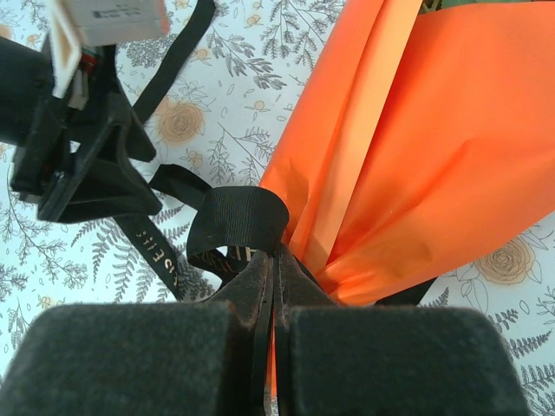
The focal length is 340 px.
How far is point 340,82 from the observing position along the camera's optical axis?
0.755 feet

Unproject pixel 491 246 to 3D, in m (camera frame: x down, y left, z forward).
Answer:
(0.024, -0.128, 0.204)

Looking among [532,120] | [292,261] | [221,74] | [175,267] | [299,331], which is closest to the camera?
[299,331]

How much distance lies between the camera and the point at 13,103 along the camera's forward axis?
177 millimetres

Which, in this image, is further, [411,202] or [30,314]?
[30,314]

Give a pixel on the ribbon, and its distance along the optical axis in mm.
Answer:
(238, 217), 158 mm

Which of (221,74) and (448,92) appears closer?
(448,92)

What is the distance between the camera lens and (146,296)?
28.2 cm

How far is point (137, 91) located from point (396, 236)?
28.9 cm

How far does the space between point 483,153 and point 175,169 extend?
239 mm

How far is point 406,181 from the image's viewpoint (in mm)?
225

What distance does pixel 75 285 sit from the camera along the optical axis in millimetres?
296

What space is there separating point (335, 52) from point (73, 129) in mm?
181

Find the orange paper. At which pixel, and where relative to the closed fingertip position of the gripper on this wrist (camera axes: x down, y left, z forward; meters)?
(434, 156), offset (-0.052, -0.103, 0.074)

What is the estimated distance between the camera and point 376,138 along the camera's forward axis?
23.0cm

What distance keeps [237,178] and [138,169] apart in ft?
0.321

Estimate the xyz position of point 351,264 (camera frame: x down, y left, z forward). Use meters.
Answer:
(0.037, -0.046, 0.215)

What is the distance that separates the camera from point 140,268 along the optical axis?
0.290 metres

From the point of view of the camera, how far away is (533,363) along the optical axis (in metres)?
0.223
